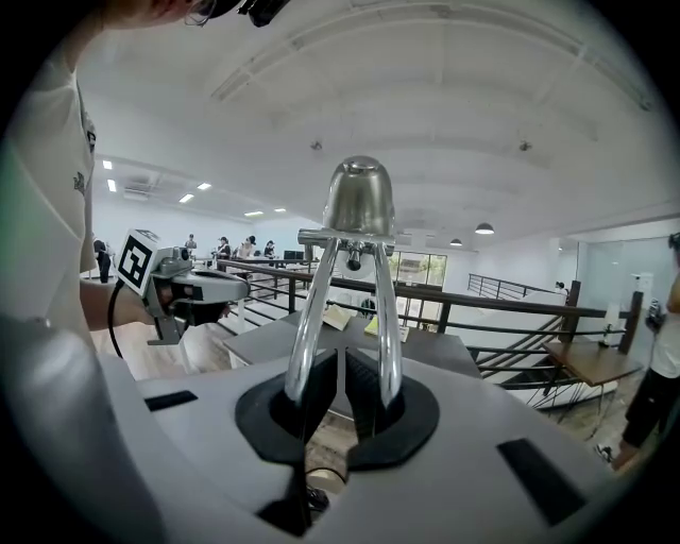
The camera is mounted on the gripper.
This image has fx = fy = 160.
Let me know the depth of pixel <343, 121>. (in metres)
2.441
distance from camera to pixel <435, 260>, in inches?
331.1
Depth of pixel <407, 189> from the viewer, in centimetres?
486.9
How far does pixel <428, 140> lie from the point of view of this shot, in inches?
103.0
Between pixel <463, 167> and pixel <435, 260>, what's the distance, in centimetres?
615.9
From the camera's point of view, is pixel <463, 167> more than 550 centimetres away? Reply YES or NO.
NO
